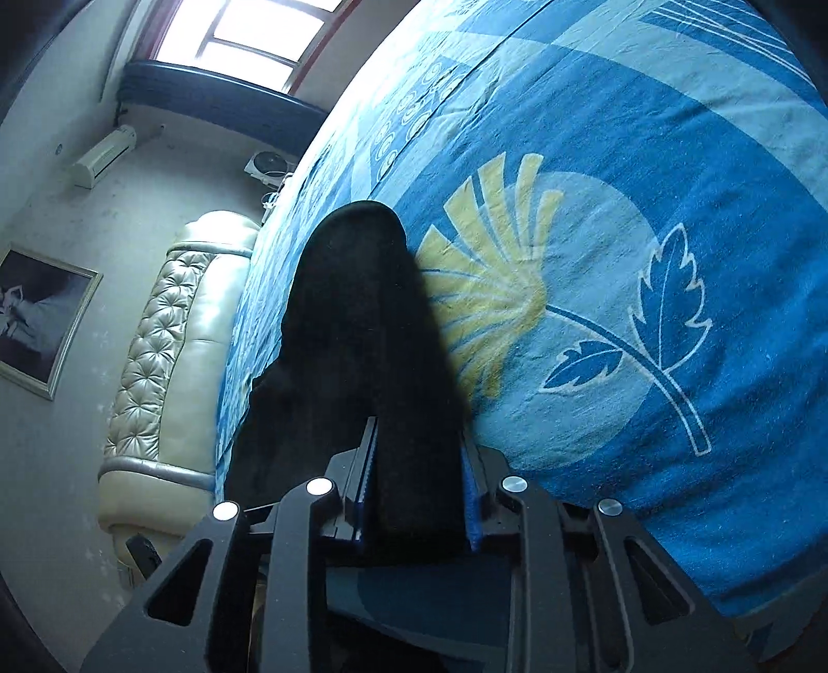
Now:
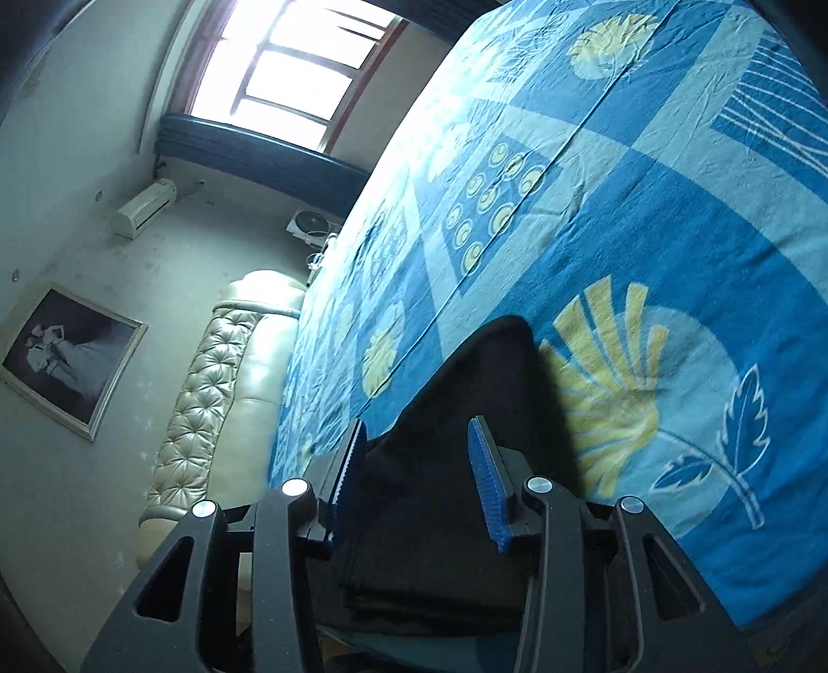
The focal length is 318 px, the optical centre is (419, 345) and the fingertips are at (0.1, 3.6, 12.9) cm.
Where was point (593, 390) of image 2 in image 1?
[476, 268]
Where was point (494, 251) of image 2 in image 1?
[406, 154]
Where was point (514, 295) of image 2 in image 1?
[413, 188]
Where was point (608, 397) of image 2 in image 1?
[491, 274]
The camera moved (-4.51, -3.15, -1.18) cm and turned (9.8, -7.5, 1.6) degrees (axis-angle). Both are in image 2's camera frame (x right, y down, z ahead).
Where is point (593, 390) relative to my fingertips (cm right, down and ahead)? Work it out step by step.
Same point in image 1: (476, 268)
Lens distortion: too large to triangulate
Depth ≈ 13.3 cm
Right of the camera ≈ 8.3 cm
Down from the camera ≈ 2.2 cm
Offset = (right, down, depth) - fingertips = (8.3, 2.2, 13.3) - (0.1, 3.6, 12.9) = (8.2, -1.4, 0.4) cm
Between the fingers? no
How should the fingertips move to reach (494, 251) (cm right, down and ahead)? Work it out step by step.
Same point in image 1: (406, 154)
Lens distortion: too large to triangulate
Depth ≈ 24.1 cm
Right of the camera ≈ 6.1 cm
Down from the camera ≈ -7.4 cm
Offset = (right, down, depth) - fingertips = (6.1, -7.4, 24.1) - (0.1, 3.6, 12.9) = (6.0, -11.0, 11.2) cm
Between the fingers? no
